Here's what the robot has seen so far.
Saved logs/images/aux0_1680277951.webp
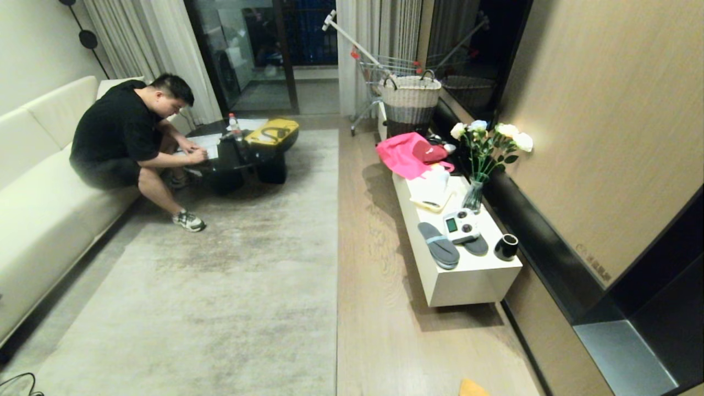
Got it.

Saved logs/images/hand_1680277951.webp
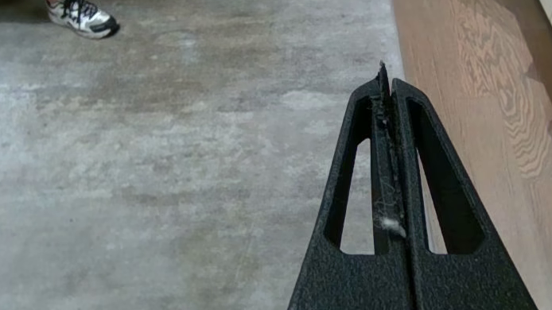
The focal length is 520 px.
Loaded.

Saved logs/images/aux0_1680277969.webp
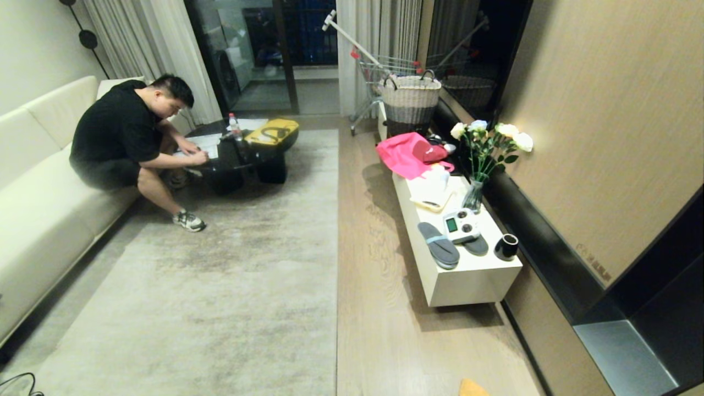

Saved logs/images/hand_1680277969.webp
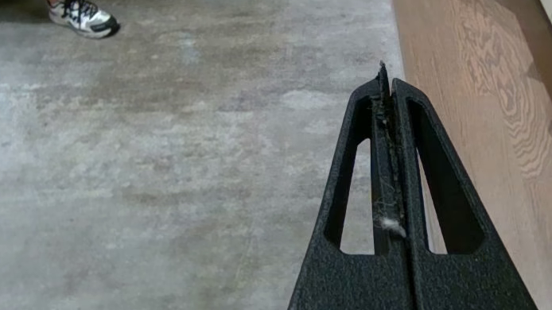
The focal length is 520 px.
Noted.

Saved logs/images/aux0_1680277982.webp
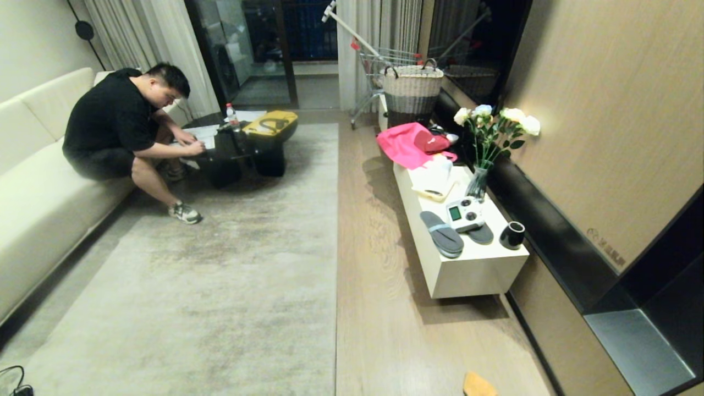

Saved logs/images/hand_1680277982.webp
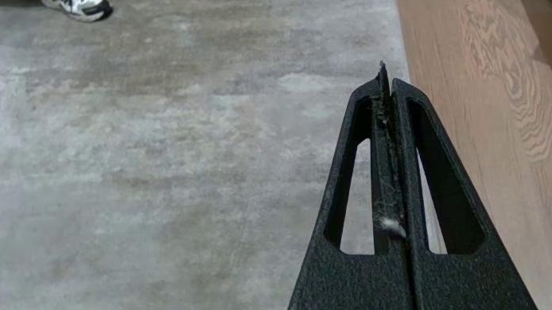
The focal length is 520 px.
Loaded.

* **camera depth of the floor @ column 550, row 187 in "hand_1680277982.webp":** 1.2 meters
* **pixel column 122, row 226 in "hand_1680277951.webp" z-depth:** 1.4 meters
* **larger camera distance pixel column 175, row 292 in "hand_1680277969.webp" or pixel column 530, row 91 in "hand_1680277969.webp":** pixel column 530, row 91 in "hand_1680277969.webp"
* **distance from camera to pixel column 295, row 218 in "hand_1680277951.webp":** 1.3 meters
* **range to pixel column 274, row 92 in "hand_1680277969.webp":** 1.6 meters
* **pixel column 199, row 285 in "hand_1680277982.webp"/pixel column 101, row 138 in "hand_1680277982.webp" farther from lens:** pixel column 101, row 138 in "hand_1680277982.webp"
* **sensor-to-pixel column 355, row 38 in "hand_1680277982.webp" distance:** 1.6 meters
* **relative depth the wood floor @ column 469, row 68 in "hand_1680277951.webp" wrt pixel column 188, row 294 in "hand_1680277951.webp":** 0.3 meters
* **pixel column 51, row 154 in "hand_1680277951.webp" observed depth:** 1.6 meters
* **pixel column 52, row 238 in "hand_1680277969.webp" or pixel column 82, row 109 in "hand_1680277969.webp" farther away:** pixel column 82, row 109 in "hand_1680277969.webp"
